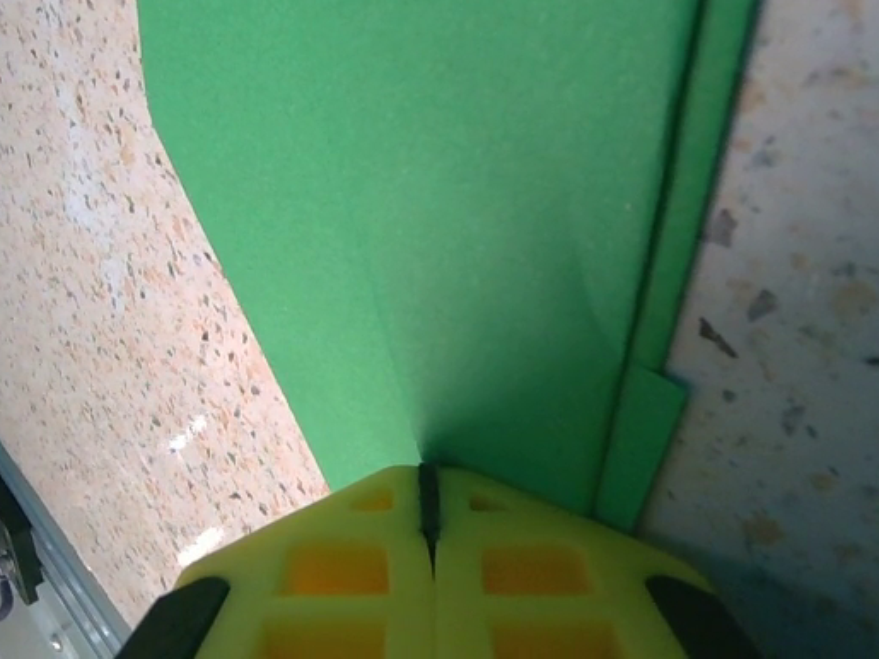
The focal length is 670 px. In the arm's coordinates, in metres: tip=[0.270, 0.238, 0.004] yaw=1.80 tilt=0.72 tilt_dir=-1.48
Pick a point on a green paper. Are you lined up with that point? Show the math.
Green paper: pixel (425, 96)
Where the gripper would land if lowered straight down: (441, 501)
Gap right in the image ~ 0.000 m
Gap up in the image ~ 0.056 m
Image right, in the arm's axes = (cos(yaw), sin(yaw)) = (cos(1.80), sin(1.80)) = (-0.227, 0.974)
Image up, in the arm's axes = (-sin(yaw), cos(yaw)) = (-0.974, -0.227)
Move = gap right * image right + gap up * image up = 0.000 * (-0.227, 0.974) + 0.056 * (-0.974, -0.227) = (-0.055, -0.013) m
New position = tip + move = (0.270, 0.238) + (-0.055, -0.013) = (0.215, 0.225) m
Distance to move = sqrt((-0.055)**2 + (-0.013)**2) = 0.057 m
Lined up (within 0.02 m)? 0.057 >= 0.02, so no
